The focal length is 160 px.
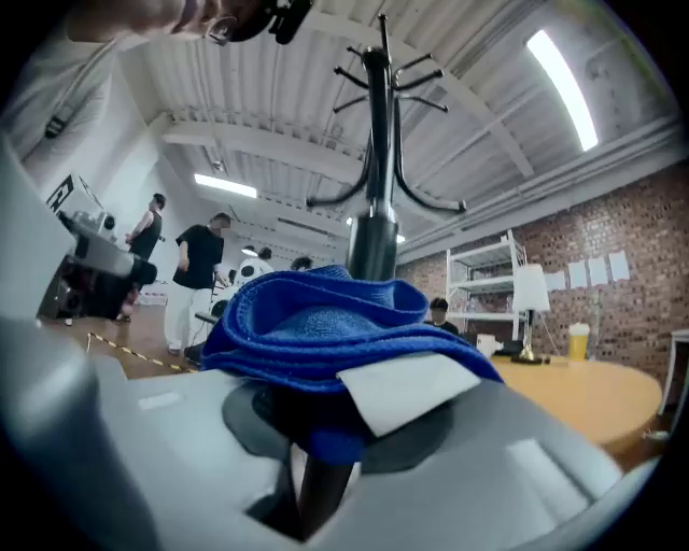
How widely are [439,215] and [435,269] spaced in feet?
3.58

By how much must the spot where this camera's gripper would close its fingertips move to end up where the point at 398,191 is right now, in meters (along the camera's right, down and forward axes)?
(0.791, -1.205, 1.991)

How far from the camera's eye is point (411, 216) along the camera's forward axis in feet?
9.71

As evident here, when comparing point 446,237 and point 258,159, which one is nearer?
point 258,159

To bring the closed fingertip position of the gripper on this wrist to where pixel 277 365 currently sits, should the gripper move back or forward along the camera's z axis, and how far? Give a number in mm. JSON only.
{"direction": "back", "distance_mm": 36}

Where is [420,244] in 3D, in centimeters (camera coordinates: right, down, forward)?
(168.0, -60.2, 333.2)

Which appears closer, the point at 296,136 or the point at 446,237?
the point at 296,136

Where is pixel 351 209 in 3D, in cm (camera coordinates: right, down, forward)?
(16.7, -129.1, 320.0)

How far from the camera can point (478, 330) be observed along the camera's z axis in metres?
1.82

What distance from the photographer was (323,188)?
9.025 ft

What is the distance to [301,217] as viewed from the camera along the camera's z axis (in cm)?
363.7

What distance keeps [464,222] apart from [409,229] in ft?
4.36

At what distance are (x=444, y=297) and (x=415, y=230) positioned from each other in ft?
5.24

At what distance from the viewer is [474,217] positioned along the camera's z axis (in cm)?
200.5

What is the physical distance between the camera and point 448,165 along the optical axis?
170.2cm

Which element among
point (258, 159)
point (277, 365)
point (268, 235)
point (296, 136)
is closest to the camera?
point (277, 365)

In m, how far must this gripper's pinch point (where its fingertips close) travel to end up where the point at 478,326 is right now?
2.65

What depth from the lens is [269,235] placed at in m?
4.96

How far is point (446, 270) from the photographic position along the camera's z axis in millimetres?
2679

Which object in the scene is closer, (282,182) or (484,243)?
(484,243)

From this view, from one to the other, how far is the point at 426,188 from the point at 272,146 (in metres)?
2.27

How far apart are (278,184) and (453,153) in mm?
2907

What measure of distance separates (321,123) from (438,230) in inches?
96.28

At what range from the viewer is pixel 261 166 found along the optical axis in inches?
91.70

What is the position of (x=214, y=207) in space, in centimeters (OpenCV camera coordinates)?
(-380.6, -193.5, 389.9)

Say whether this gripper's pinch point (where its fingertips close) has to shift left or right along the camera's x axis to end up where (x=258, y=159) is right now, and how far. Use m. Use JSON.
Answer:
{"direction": "left", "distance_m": 1.371}

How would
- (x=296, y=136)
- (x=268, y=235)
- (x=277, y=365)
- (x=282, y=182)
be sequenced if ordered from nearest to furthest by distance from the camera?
(x=277, y=365), (x=296, y=136), (x=282, y=182), (x=268, y=235)
